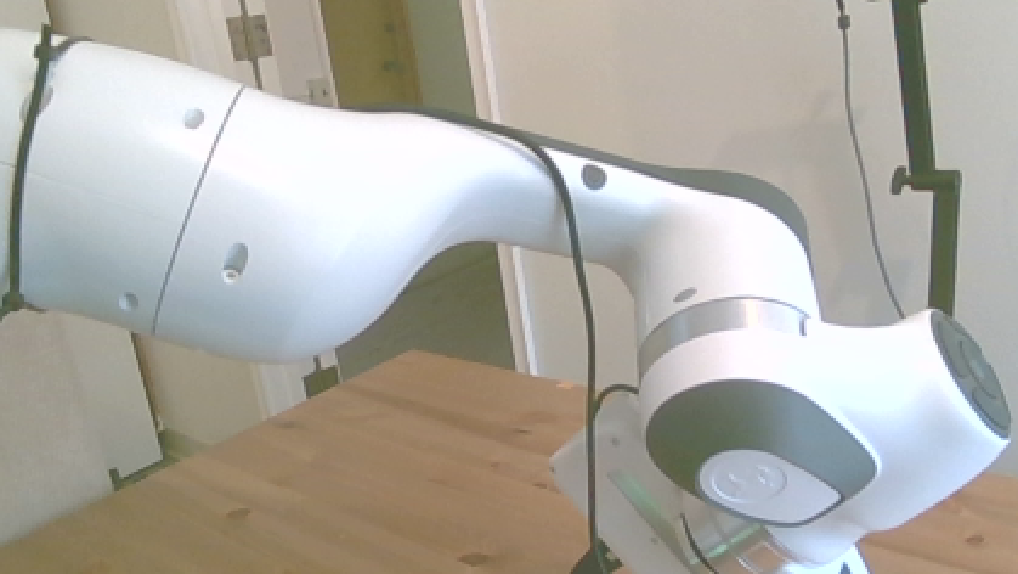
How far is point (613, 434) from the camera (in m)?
0.569
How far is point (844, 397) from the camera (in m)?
0.430
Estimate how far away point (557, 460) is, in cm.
59.9
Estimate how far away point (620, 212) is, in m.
0.494
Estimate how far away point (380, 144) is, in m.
0.394
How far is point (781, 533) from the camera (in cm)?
49.9
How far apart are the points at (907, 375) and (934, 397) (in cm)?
1.5
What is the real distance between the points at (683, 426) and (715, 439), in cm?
1.5
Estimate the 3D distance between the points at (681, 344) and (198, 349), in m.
0.209
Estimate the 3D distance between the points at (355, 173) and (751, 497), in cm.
23.1
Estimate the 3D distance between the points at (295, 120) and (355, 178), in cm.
3.3
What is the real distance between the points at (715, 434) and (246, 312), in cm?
20.3
